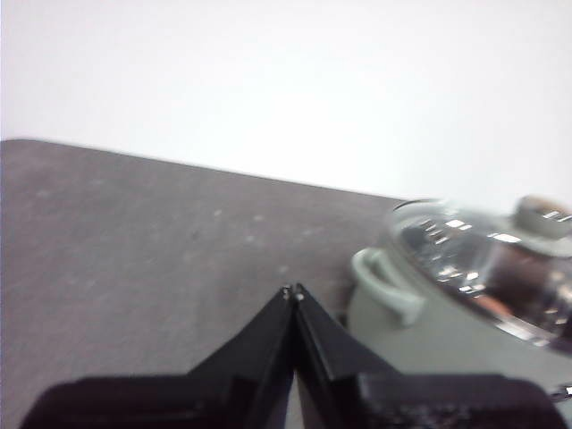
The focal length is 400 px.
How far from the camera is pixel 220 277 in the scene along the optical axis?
1.569ft

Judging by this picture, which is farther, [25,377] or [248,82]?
[248,82]

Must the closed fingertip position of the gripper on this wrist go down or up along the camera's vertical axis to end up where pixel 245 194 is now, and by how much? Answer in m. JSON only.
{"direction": "up", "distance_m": 0.063}

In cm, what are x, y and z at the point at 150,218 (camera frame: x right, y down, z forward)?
(-19.8, 0.5, 56.7)

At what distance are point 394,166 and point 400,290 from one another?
59.7cm

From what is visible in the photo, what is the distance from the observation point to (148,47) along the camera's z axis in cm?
68.7

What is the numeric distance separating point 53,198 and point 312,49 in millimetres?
489

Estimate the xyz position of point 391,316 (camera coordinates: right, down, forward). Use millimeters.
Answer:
(80, 82, 326)

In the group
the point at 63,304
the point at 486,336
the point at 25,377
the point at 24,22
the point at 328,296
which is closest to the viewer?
the point at 486,336

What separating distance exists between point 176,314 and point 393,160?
1.986 feet

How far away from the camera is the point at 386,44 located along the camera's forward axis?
75.1 cm

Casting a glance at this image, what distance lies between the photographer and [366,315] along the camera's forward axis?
14.33 inches

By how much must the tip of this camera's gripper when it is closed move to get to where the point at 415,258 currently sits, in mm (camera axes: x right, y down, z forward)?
(96, 7, 185)

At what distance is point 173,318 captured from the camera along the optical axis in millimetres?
399

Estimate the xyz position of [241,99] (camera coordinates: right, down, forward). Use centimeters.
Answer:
(-9.4, -21.3, 75.1)

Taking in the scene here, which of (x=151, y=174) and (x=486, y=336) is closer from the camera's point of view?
(x=486, y=336)

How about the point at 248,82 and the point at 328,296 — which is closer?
the point at 328,296

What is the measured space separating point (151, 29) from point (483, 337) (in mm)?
668

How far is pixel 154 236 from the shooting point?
1.732 ft

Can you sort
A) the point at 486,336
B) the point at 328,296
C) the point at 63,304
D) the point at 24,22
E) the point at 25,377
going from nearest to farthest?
the point at 486,336, the point at 25,377, the point at 63,304, the point at 328,296, the point at 24,22

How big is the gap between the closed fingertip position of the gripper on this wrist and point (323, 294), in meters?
0.371

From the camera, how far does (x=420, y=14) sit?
73.7 cm

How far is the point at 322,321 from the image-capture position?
0.335ft

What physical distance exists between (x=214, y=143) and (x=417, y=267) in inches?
21.88

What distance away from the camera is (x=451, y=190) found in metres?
0.924

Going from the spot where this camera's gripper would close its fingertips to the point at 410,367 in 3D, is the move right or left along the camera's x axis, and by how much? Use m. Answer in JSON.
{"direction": "right", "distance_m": 0.091}

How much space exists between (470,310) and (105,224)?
1.453 ft
